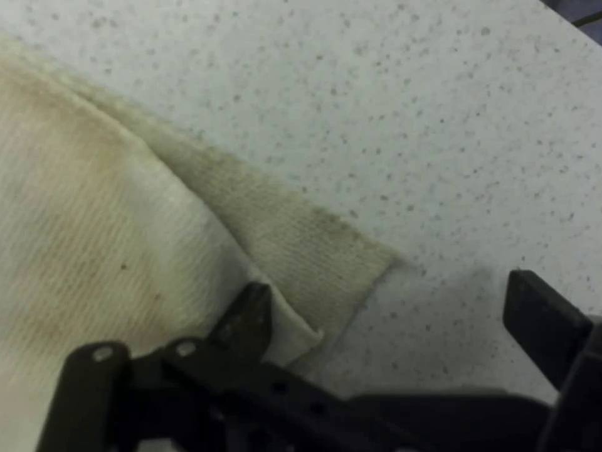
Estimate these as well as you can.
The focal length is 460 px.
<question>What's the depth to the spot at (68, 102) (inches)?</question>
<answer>approximately 5.0 inches</answer>
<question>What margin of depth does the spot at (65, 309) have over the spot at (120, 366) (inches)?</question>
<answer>approximately 1.5 inches</answer>
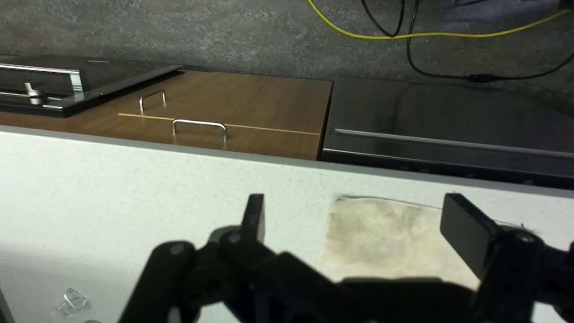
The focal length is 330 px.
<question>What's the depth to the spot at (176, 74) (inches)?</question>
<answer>approximately 45.8 inches</answer>
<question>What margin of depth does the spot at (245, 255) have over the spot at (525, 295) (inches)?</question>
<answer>approximately 1.0 inches</answer>
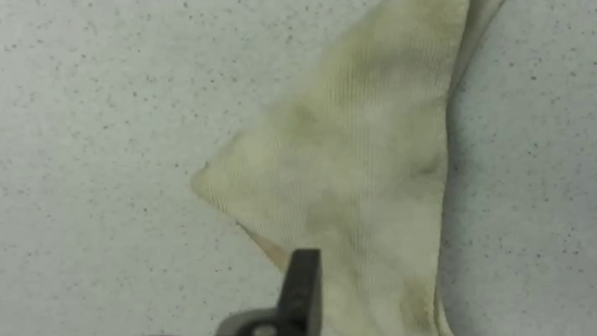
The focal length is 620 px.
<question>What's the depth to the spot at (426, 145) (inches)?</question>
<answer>approximately 13.0 inches</answer>
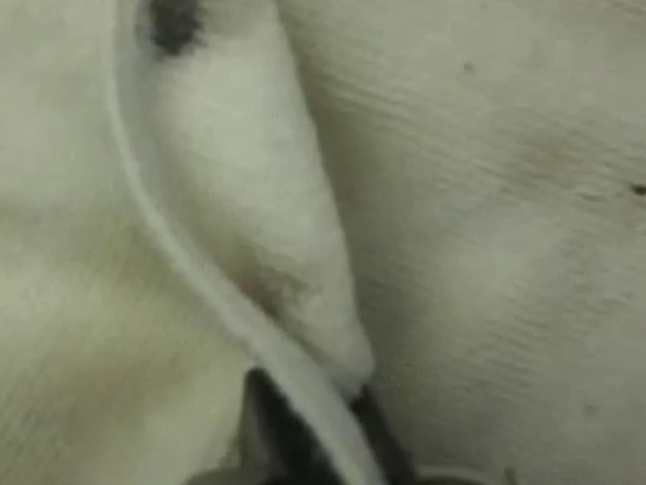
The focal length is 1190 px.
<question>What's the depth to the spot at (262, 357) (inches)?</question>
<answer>approximately 6.3 inches</answer>
